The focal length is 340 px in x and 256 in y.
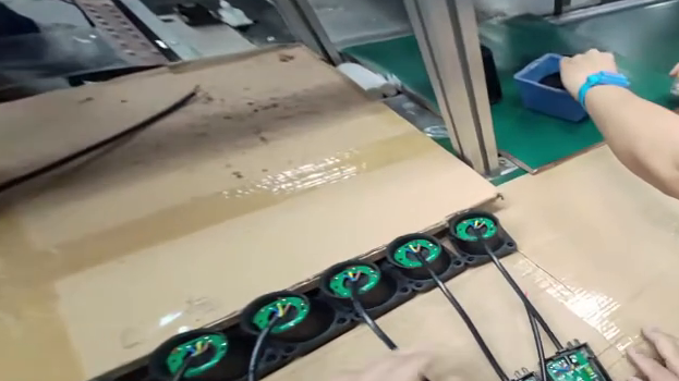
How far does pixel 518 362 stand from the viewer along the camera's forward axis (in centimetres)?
27.7

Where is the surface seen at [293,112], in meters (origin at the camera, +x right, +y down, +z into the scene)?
(-0.047, -0.134, 0.640)

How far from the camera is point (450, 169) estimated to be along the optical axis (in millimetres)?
453

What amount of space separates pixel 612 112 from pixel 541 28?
2.104 feet

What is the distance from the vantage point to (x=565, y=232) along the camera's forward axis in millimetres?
367

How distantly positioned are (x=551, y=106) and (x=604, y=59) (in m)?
0.120

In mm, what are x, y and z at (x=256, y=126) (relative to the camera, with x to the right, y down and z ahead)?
(-86, -100, 628)

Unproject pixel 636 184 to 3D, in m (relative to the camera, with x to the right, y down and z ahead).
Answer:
(0.352, -0.041, 0.382)

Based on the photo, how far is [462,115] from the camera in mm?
413

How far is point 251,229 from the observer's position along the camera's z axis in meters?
0.475

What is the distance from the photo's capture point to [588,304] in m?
0.284

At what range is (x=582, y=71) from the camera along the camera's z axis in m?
0.425

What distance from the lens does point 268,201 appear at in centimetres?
50.2

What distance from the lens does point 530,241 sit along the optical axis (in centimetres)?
37.6
